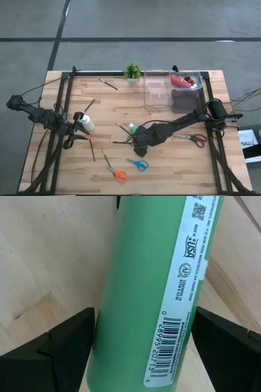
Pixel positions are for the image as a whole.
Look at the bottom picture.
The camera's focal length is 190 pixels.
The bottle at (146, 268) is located 40 mm from the end effector's fingertips.
